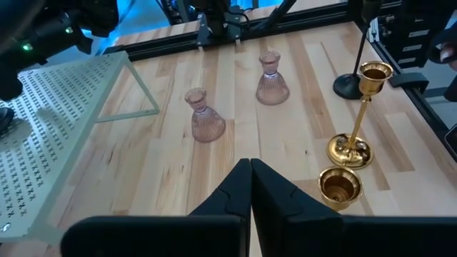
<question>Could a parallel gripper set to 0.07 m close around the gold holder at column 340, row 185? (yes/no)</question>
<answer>yes</answer>
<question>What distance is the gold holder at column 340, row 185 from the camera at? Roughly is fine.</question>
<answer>roughly 0.19 m</answer>
